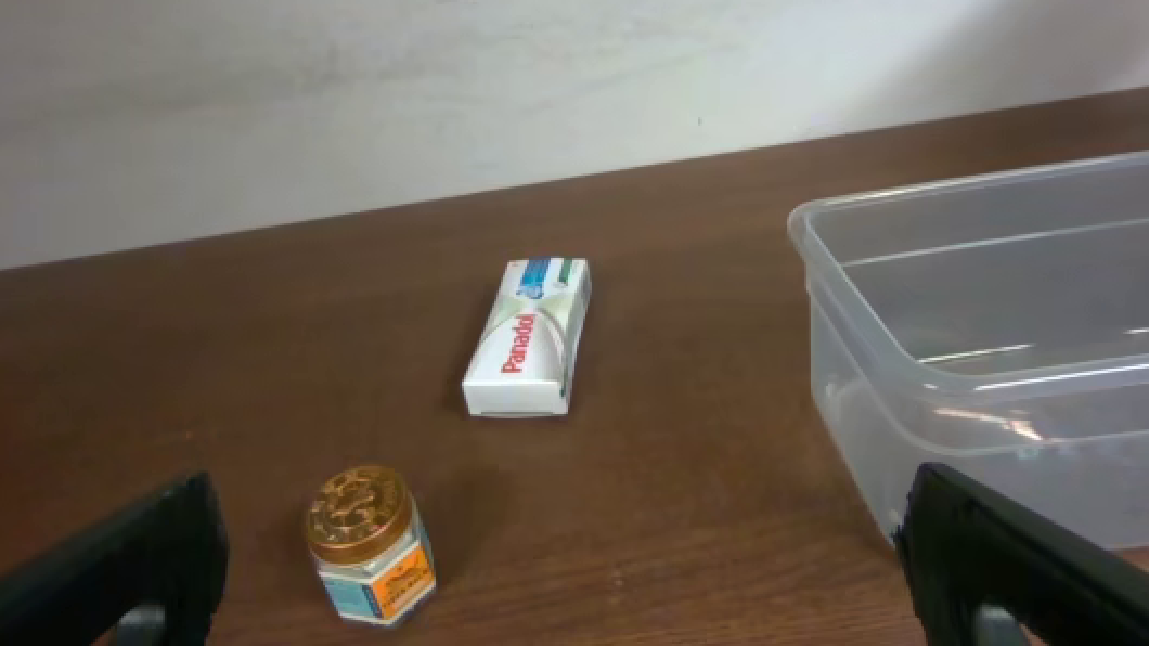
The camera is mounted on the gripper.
What's the actual width across the white Panadol box? In cm, please.
Roughly 5.0cm
distance the container at (x=1037, y=295) and the jar at (x=367, y=540)
In cm, please.
Roughly 32.4cm
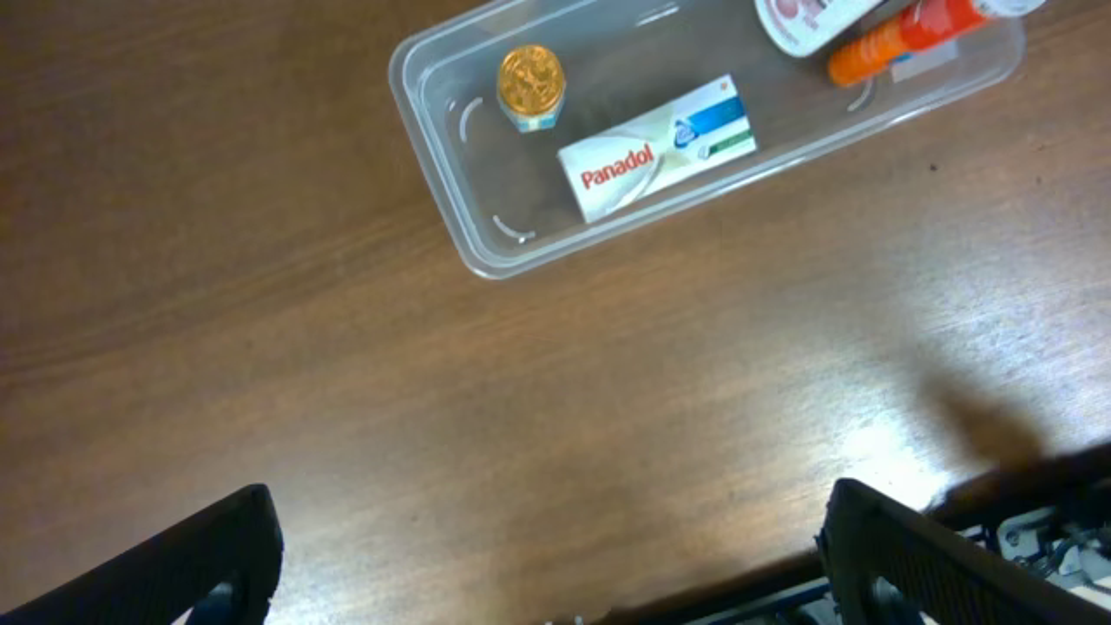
What's the actual width across the small gold-lidded jar? In cm, please.
Roughly 4.0cm
distance the container at (x=643, y=49) and the small gold-lidded jar at (x=530, y=75)
In cm, please.
Roughly 9.9cm
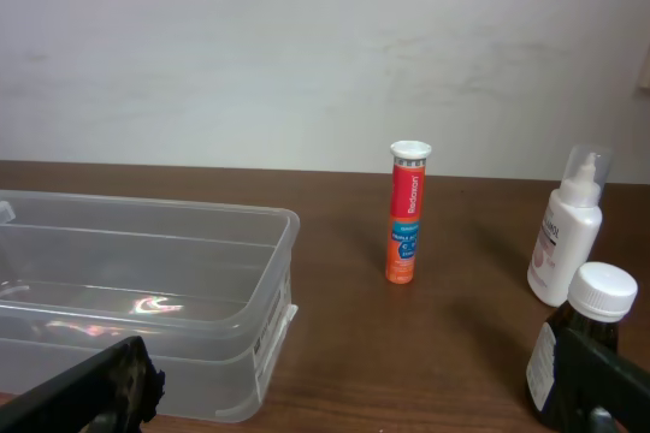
distance the container at (x=87, y=270) and the white bottle at (x=573, y=212)
In cm, please.
Roughly 43.3cm
